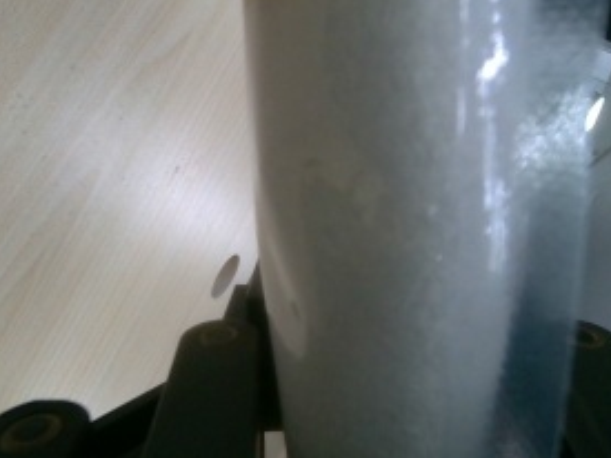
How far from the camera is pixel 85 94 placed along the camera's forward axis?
211 mm

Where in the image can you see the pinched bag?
(412, 236)

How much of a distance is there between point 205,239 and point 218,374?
0.344 meters

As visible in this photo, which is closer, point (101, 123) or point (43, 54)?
point (43, 54)

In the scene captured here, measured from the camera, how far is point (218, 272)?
0.474 m

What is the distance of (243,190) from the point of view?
0.435 m

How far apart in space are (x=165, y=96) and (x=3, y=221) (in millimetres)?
104

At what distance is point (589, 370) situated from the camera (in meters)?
0.067

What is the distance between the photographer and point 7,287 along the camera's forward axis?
22.3 centimetres

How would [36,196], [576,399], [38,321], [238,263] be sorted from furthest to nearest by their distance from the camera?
[238,263] > [38,321] > [36,196] > [576,399]

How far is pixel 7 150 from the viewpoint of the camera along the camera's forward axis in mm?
189

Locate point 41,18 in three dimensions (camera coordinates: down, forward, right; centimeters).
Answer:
(-7.5, 17.5, -9.5)

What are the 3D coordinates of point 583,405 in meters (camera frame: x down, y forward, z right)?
(0.023, 0.061, 0.036)

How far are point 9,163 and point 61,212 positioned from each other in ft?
0.140

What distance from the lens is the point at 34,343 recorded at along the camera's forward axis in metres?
0.261

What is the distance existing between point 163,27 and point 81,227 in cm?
10.8

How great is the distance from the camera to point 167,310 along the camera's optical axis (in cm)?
40.4

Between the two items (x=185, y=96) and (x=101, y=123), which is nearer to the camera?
(x=101, y=123)
